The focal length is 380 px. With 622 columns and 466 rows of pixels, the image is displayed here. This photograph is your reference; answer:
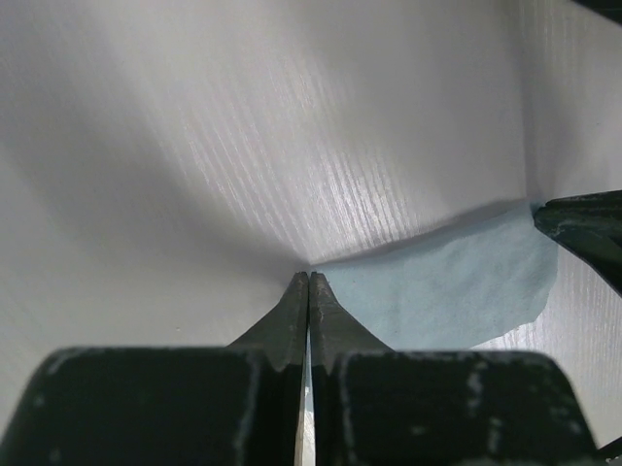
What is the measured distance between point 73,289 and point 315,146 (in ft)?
0.312

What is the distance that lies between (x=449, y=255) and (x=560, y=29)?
9.7cm

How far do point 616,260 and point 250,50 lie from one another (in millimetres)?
155

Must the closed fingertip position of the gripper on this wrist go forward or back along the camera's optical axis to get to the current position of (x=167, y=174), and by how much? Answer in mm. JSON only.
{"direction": "back", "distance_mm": 27}

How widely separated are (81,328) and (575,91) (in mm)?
213

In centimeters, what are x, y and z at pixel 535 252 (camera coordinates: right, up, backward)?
(10.8, -1.0, -18.1)

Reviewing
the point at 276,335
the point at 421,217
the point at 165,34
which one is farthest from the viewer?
the point at 421,217

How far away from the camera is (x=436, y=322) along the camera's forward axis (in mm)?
177

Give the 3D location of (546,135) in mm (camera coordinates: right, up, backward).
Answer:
(100, 41, -159)

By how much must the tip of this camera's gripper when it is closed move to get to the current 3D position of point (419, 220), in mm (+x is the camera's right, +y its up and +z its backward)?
(46, 22, -6)

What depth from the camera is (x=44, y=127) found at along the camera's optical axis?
109 mm

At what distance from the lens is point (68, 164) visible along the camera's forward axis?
11.4 centimetres

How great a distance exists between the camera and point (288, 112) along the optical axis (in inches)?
4.97

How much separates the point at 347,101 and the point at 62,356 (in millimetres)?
117

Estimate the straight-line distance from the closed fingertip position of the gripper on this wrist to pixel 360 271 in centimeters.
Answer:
2.3

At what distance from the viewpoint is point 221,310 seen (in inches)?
5.65

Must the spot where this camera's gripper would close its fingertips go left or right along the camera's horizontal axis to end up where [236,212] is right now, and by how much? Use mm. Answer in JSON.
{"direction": "left", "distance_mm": 24}

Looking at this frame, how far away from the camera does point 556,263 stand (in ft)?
0.616

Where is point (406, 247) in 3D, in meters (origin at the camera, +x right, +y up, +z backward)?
(0.040, -0.006, -0.158)

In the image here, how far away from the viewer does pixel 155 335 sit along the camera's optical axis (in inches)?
5.50

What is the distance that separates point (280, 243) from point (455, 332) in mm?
102

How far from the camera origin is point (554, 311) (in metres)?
0.200

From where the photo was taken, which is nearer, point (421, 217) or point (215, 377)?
point (215, 377)

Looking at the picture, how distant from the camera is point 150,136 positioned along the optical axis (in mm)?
117

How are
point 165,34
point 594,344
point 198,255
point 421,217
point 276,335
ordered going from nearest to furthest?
point 276,335
point 165,34
point 198,255
point 421,217
point 594,344

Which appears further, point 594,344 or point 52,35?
point 594,344

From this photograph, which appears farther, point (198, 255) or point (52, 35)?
point (198, 255)
